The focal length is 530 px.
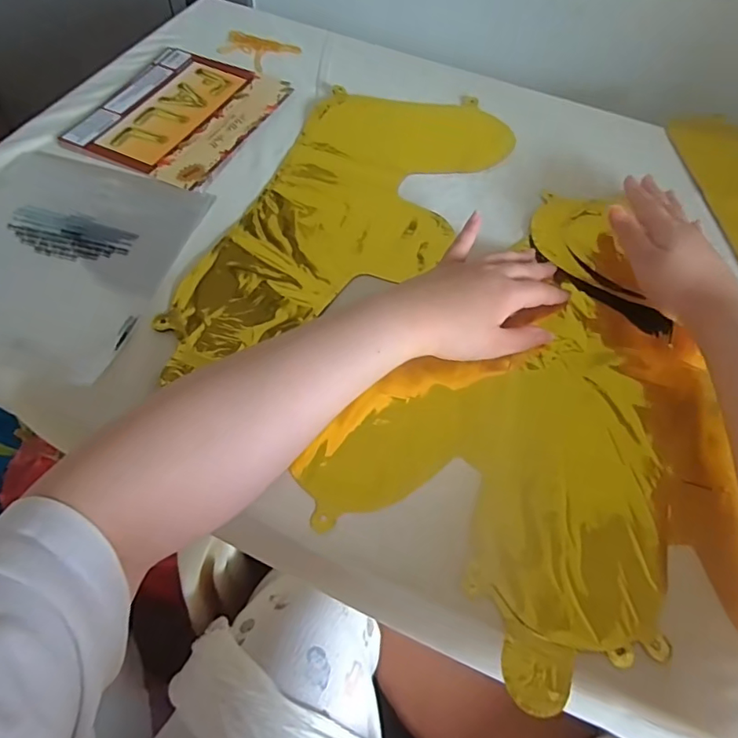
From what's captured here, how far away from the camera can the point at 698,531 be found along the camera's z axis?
1.251 ft

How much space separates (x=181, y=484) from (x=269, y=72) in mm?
509

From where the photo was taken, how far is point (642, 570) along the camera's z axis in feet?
1.142

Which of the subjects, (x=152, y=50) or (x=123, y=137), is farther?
(x=152, y=50)

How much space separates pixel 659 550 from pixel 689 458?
0.082 m

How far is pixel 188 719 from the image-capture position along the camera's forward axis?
483mm

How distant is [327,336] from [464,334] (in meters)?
0.102

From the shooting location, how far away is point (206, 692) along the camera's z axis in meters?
0.490

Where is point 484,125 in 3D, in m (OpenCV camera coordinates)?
(0.130, -0.275, 0.559)

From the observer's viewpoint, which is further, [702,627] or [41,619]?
[702,627]

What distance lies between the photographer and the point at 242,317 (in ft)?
1.411

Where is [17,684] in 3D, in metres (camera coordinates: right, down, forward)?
(-0.149, 0.132, 0.242)

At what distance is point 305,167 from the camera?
523 mm

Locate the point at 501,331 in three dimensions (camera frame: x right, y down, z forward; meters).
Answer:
(0.101, -0.031, 0.399)

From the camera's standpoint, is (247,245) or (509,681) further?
(247,245)

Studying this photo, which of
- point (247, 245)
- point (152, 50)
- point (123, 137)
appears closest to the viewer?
point (247, 245)

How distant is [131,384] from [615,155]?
0.511 metres

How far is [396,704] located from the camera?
0.592 metres

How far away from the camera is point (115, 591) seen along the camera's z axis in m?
0.298

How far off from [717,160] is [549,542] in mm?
478

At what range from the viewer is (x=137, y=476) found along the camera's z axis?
299 millimetres

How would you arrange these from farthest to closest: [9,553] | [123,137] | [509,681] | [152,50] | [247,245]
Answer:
[152,50], [123,137], [247,245], [509,681], [9,553]

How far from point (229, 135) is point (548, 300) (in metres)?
0.366
